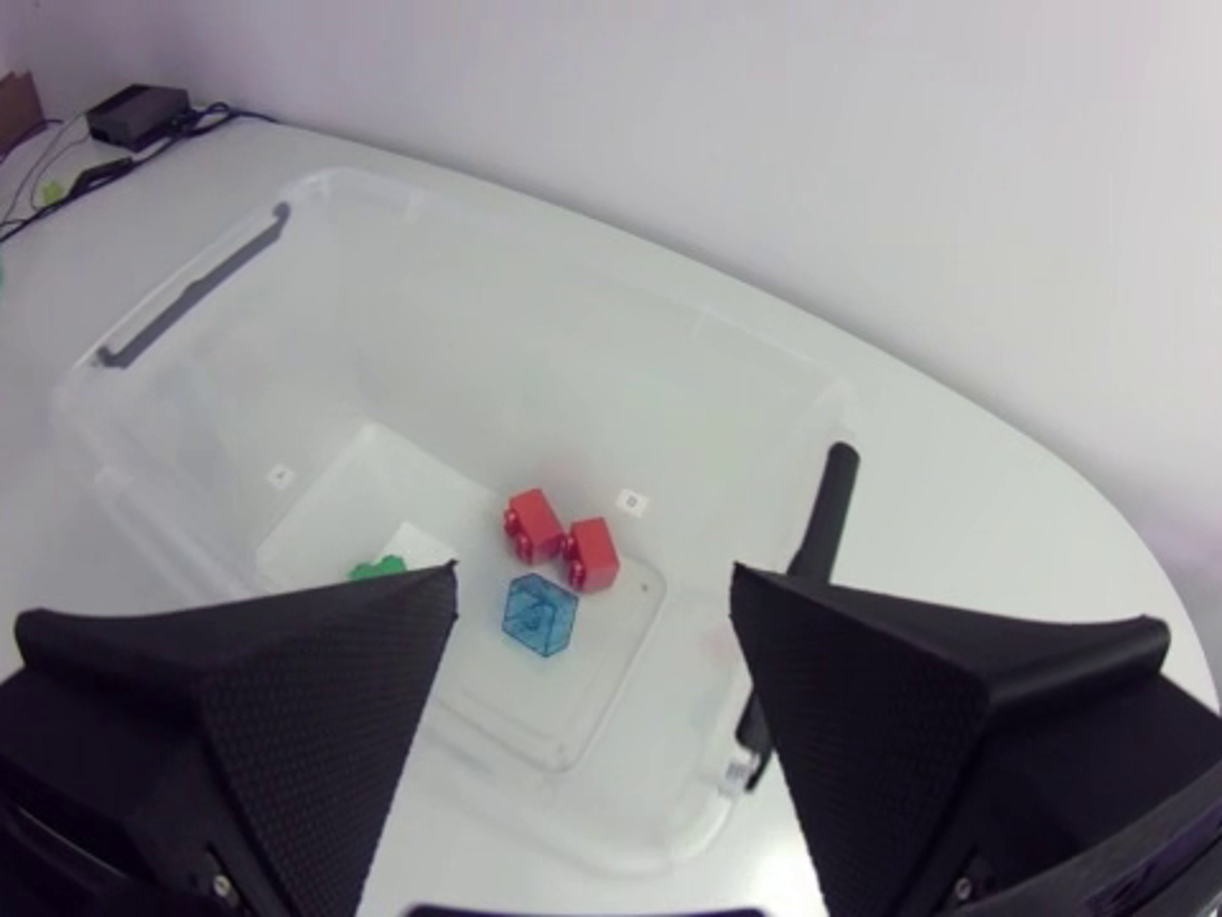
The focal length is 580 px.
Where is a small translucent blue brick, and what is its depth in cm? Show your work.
Position in the image: (540, 607)
Endpoints: (508, 599), (572, 631)
Size in the image = √((572 - 508)² + (631 - 599)²) = 72 px
True size ≈ 3.6 cm
Distance from the camera = focal length · true size / size in the image = 580 · 3.6 / 72 = 29.0 cm
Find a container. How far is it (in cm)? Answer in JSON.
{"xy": [388, 368], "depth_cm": 32.7}
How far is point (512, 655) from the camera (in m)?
0.300
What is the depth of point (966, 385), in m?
0.494
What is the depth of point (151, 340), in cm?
19.8
